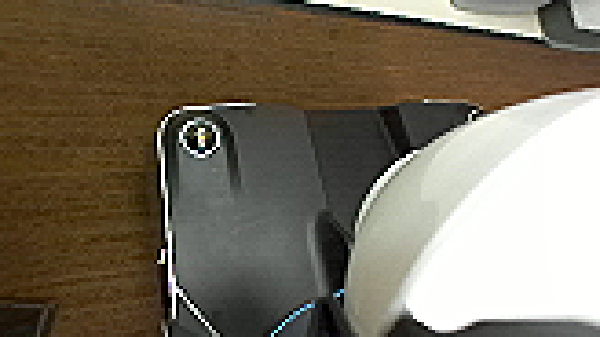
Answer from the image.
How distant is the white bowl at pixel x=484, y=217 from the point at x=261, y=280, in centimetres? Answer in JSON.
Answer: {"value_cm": 35.8}
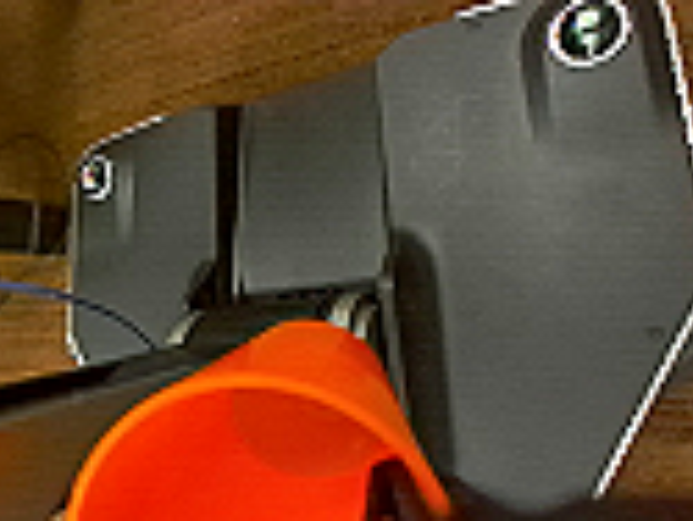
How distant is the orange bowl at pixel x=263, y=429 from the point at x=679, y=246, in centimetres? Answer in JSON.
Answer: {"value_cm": 33.5}
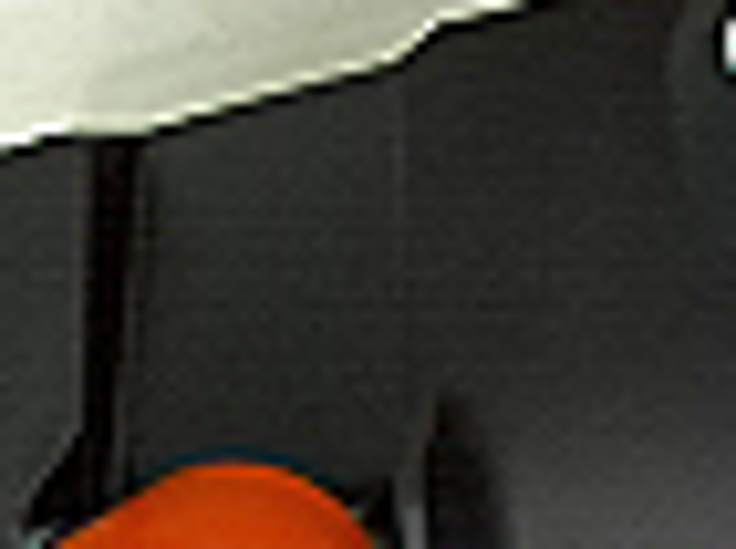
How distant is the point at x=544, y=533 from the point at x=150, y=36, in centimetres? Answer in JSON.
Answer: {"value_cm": 65.0}
